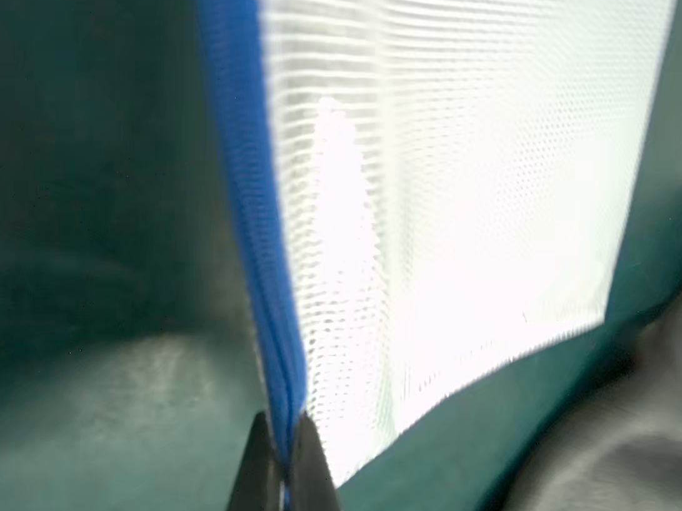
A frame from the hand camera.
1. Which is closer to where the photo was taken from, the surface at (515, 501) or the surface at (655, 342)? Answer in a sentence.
Comparing how far the surface at (515, 501) and the surface at (655, 342) are from the camera, the nearer is the surface at (515, 501).
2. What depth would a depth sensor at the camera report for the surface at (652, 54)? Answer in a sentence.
From the lens, the surface at (652, 54) is about 18.7 centimeters away.
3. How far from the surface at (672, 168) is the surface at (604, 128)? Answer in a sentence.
Measured point to point, the surface at (604, 128) and the surface at (672, 168) are 8.9 centimeters apart.
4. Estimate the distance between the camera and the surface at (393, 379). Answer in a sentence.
From where the picture was taken, the surface at (393, 379) is about 15.9 centimeters away.
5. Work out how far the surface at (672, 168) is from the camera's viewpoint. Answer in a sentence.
The surface at (672, 168) is at a depth of 24.0 centimeters.
